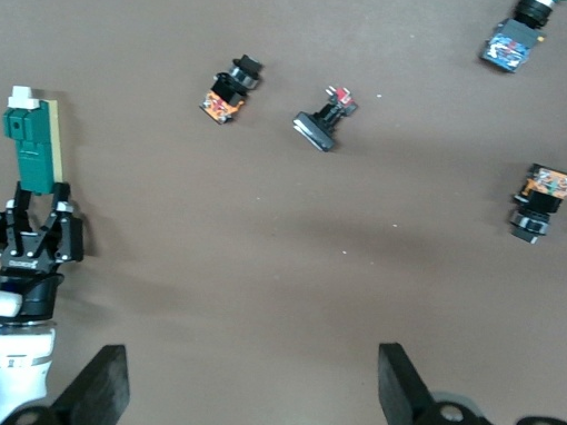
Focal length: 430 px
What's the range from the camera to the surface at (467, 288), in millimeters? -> 497 millimeters
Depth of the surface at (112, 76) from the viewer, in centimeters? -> 52.2 centimeters
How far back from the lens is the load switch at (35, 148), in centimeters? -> 54.1 centimeters
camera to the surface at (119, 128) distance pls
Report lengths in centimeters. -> 54.1 centimeters
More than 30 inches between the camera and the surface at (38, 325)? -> no
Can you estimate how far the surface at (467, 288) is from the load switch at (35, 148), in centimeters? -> 55.7 centimeters
